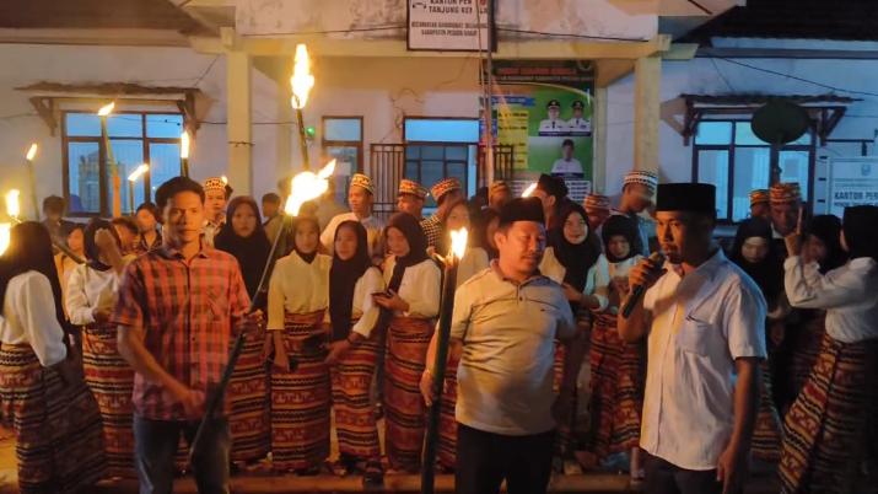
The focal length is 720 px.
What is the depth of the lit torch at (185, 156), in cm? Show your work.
Edges: (185, 130), (184, 176)
Physical size ≈ 23.7 cm
Size in pixels = sqrt((185 - 184)^2 + (176 - 130)^2) = 46 px
Depth = focal length * physical size / size in pixels = 720 * 23.7 / 46 = 371.0 cm
